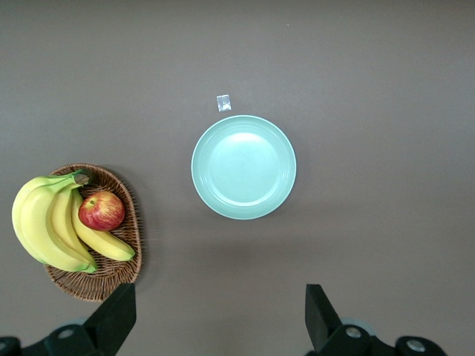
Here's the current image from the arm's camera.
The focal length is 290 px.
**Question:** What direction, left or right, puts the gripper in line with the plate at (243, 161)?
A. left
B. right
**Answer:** B. right

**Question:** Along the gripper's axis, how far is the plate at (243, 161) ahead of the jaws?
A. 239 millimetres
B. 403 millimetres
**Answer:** B. 403 millimetres

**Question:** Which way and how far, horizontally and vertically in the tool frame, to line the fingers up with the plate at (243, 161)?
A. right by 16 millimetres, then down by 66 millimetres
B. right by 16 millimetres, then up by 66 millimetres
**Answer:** B. right by 16 millimetres, then up by 66 millimetres

